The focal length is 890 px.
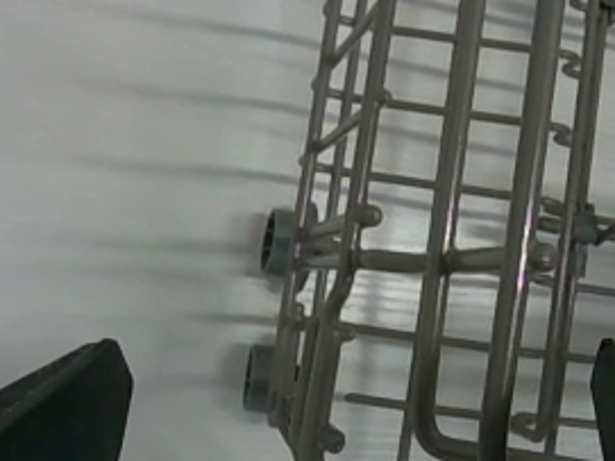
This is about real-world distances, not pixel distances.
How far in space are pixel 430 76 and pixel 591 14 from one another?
0.237ft

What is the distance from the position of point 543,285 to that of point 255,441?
137 millimetres

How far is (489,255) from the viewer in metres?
0.161

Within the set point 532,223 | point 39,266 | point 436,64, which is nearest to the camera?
point 532,223

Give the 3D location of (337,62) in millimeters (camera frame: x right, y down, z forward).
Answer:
(13, -70, 374)

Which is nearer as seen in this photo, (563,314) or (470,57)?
(470,57)

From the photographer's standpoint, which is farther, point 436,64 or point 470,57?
point 436,64

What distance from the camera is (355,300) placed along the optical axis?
0.374 metres

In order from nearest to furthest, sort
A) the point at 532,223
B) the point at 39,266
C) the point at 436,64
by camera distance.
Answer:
the point at 532,223, the point at 39,266, the point at 436,64

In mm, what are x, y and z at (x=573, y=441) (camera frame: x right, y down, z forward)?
(114, 91, 372)

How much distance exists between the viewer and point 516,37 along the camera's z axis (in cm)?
38.5

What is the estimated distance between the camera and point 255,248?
36.6 cm

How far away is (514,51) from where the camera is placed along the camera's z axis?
14.11 inches

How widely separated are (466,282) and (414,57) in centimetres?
9.9

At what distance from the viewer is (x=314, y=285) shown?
1.147ft

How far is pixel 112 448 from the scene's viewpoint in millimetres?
149

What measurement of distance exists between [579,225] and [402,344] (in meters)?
0.090

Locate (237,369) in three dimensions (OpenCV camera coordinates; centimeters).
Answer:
(-2.8, 5.6, 36.1)

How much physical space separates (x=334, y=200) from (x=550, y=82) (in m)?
0.202

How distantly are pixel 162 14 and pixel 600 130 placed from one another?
19.5cm

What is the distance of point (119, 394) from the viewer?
154 millimetres

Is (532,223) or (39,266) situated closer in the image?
(532,223)

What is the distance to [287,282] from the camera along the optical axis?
350 millimetres
